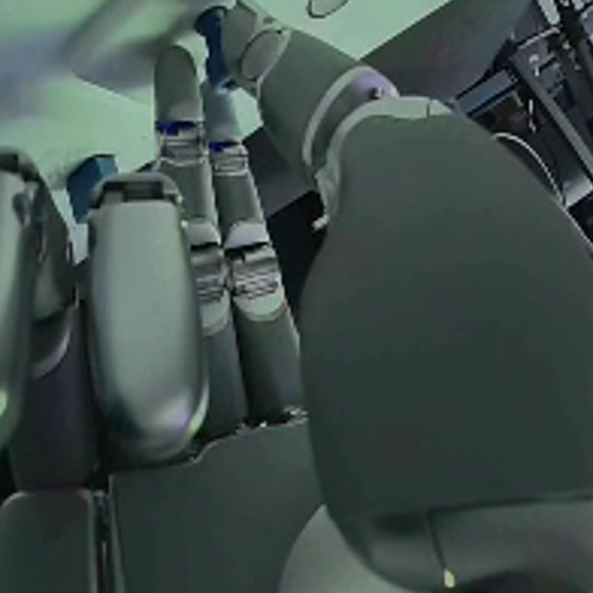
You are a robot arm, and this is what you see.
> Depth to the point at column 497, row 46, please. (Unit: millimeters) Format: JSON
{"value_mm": 416}
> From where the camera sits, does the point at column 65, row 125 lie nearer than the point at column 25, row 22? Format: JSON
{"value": false}
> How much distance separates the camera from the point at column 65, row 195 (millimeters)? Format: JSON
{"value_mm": 169}
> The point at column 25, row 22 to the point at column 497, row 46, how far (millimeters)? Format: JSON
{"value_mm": 498}
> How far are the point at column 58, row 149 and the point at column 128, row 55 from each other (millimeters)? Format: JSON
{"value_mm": 48}
